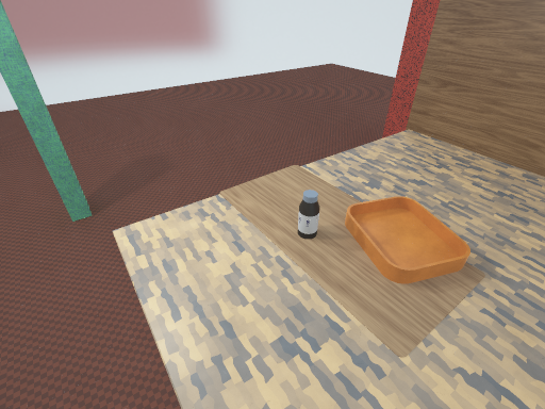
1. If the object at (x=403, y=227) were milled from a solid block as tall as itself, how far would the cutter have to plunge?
1.2 inches
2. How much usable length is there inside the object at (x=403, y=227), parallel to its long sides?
8.0 inches
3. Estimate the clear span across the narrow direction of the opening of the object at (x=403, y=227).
6.7 inches
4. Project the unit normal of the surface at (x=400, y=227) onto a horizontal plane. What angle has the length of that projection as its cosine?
90 degrees
